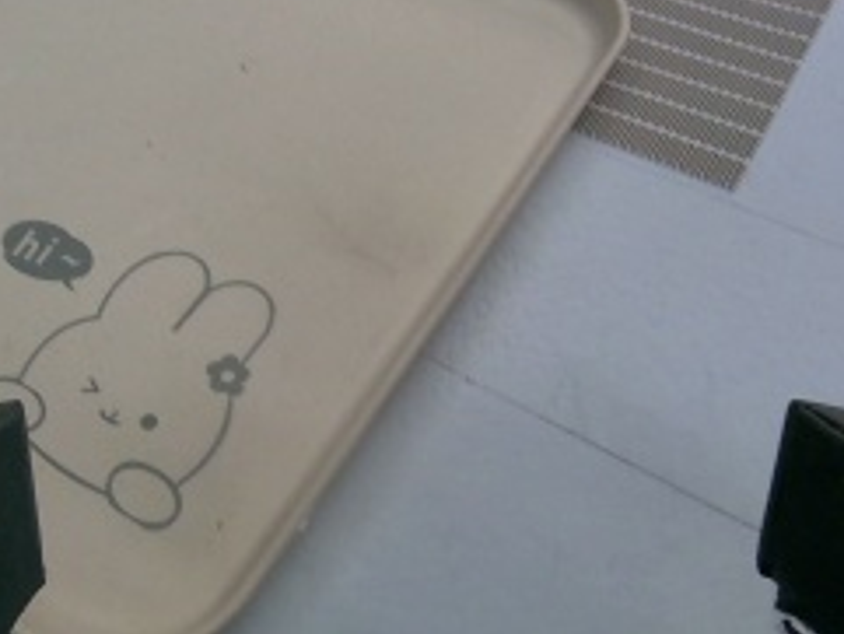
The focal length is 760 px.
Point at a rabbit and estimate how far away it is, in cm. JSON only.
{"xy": [131, 383], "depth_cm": 20.4}
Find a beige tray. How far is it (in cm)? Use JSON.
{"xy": [113, 194], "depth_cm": 23.7}
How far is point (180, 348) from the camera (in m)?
0.209
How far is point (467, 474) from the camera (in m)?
0.189
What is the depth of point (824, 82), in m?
0.246
